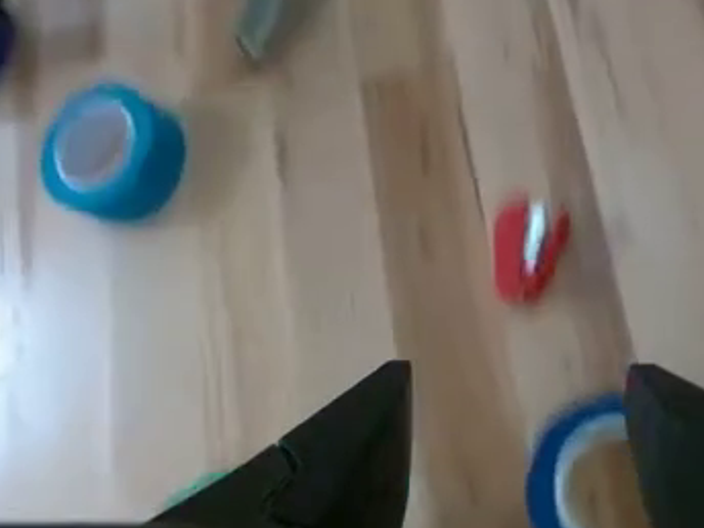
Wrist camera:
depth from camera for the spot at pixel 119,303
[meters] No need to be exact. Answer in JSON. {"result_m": 0.32}
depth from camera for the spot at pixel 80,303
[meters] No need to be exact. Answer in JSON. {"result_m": 0.33}
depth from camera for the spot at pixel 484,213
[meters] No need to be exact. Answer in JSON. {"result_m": 0.26}
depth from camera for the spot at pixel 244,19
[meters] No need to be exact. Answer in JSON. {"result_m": 0.32}
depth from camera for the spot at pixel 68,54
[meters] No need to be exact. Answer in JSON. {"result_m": 0.38}
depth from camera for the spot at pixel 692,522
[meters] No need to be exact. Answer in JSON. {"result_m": 0.08}
